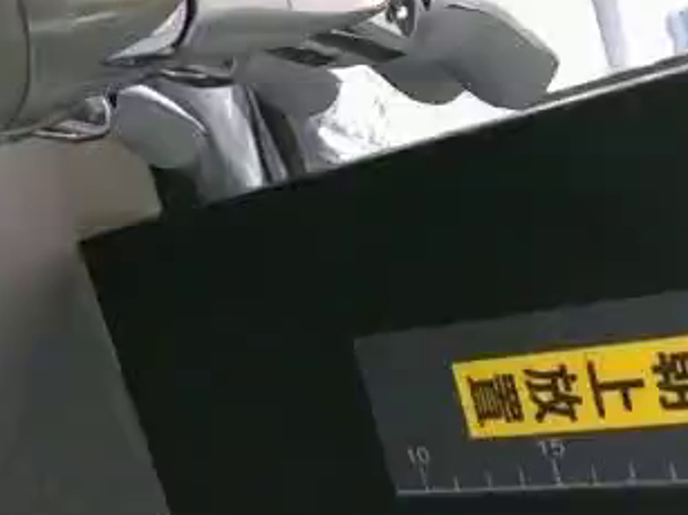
camera to point (133, 343) distance pls
Answer:
0.299 metres
Which is the far one, point (359, 99) or point (350, 457)?
Answer:
Point (359, 99)
what is distance of point (561, 265) to the camera
Answer:
0.222 metres
Point (675, 404) or point (375, 321), farther from camera?
Answer:
Point (375, 321)
From the camera, how far is point (391, 267)?
Answer:
0.245 metres
What's the length of the vector from point (391, 267) to point (675, 404)?
Answer:
0.075 metres
